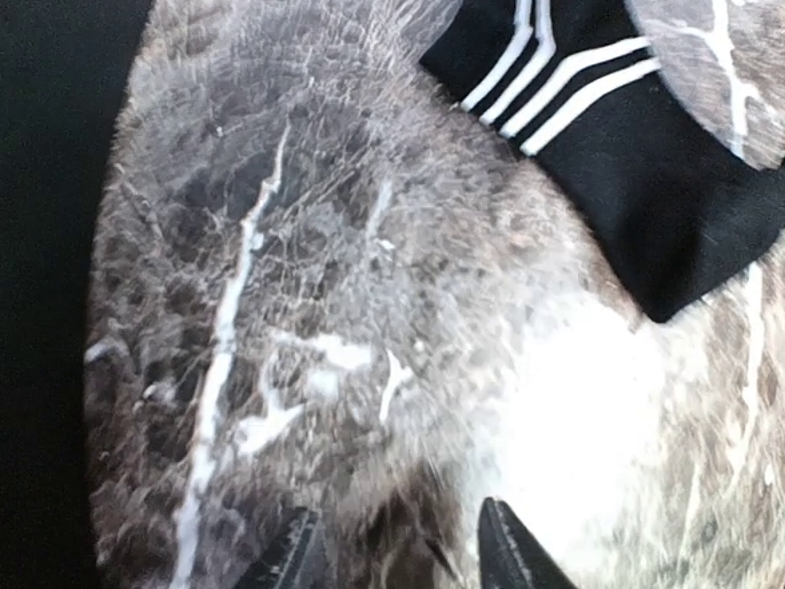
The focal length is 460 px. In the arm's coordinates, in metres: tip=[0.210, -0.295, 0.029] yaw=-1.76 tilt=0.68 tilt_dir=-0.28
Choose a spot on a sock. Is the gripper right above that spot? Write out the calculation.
Sock: at (542, 54)
Spot straight below the gripper: (396, 508)
Error right in the image ≈ 0.056 m
Error up in the image ≈ 0.143 m
Image right, in the arm's axes = (cos(yaw), sin(yaw)) = (cos(-1.76), sin(-1.76)) = (-0.188, -0.982)
Image up, in the arm's axes = (-sin(yaw), cos(yaw)) = (0.982, -0.188)
Move = error right × image right + error up × image up = 0.056 × (-0.188, -0.982) + 0.143 × (0.982, -0.188) = (0.130, -0.082) m
Goal = tip + move = (0.210, -0.295) + (0.130, -0.082) = (0.340, -0.377) m
Distance to move = √(0.130² + (-0.082)²) = 0.154 m
Lined up (within 0.02 m)? 0.154 ≥ 0.02, so no
